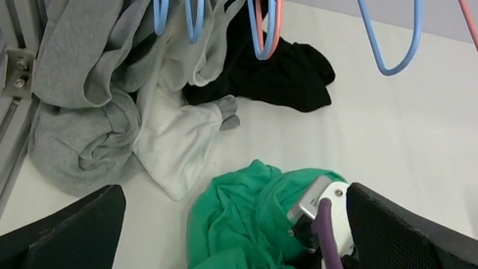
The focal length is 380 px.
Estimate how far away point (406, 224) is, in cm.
9.8
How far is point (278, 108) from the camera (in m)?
0.58
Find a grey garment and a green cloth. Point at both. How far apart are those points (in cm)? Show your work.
Grey garment: at (81, 147), depth ~ 42.0 cm
Green cloth: at (240, 245), depth ~ 42.0 cm
Difference across the image ~ 20.5 cm
Depth difference = 42.0 - 42.0 = 0.0 cm
Straight-line distance = sqrt(difference across the image**2 + depth difference**2) = sqrt(20.5**2 + 0.0**2) = 20.5 cm
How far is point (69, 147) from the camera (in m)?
0.42
